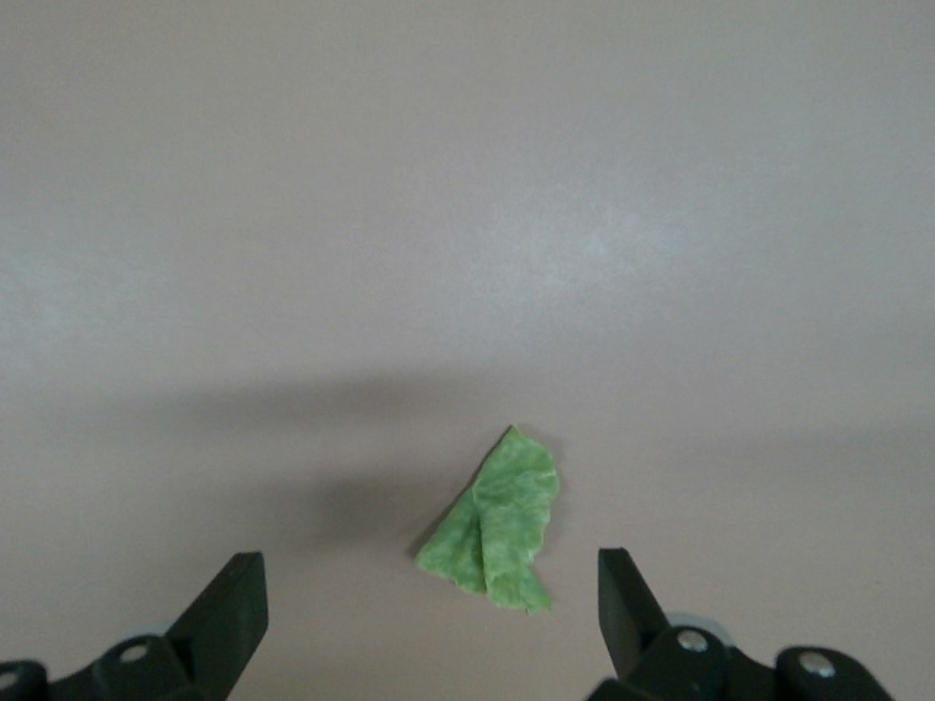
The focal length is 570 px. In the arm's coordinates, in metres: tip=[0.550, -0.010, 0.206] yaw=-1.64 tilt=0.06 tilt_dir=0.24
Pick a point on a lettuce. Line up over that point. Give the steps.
Lettuce: pixel (497, 525)
Spot straight below the gripper: (457, 427)
Gap right in the picture ~ 0.025 m
Gap up in the picture ~ -0.061 m
Picture right, in the arm's axes = (cos(yaw), sin(yaw)) = (cos(-1.64), sin(-1.64)) = (-0.069, -0.998)
Picture up, in the arm's axes = (-sin(yaw), cos(yaw)) = (0.998, -0.069)
Move = gap right * picture right + gap up * picture up = 0.025 * (-0.069, -0.998) + (-0.061) * (0.998, -0.069) = (-0.063, -0.021) m
Target = tip + move = (0.550, -0.010) + (-0.063, -0.021) = (0.487, -0.031) m
Length of the move = sqrt((-0.063)**2 + (-0.021)**2) = 0.066 m
Lined up to begin with (within 0.02 m)? 0.066 >= 0.02, so no
